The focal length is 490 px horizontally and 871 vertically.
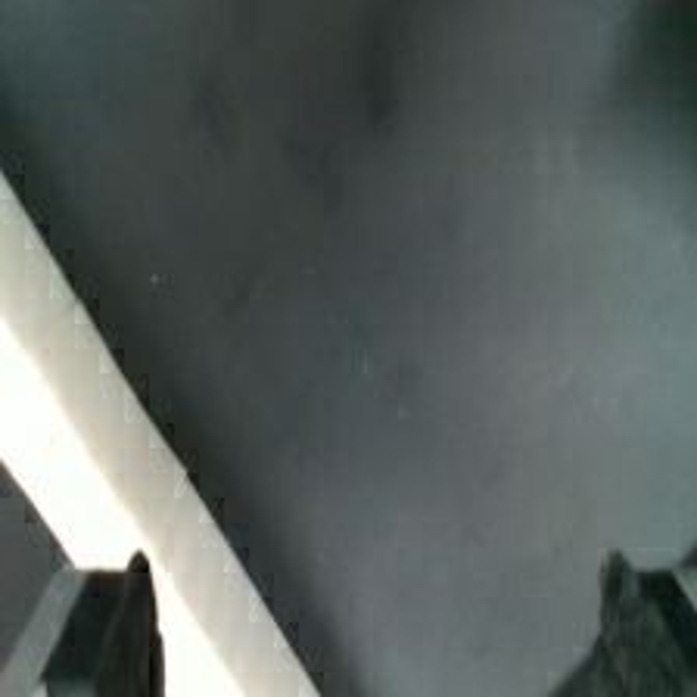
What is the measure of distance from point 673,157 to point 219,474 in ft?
0.542

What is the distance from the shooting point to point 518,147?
0.157m

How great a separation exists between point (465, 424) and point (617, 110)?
7.5 cm

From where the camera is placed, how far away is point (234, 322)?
17.2 centimetres

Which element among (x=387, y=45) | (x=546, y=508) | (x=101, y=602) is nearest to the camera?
(x=101, y=602)

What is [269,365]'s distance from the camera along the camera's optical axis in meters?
0.175

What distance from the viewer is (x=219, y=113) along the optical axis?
158 millimetres

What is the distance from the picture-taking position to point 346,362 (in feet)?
0.569

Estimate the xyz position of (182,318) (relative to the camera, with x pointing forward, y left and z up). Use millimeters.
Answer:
(172, 60, 5)

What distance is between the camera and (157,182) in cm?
16.3

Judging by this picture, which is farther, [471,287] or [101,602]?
[471,287]

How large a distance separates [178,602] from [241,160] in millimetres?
83

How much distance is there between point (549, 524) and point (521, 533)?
0.010 m

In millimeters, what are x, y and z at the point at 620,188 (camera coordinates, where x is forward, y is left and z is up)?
(158, -86, 28)

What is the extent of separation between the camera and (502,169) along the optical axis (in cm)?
15.9

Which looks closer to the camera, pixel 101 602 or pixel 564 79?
pixel 101 602

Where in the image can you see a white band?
(94, 437)

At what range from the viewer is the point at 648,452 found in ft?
0.577
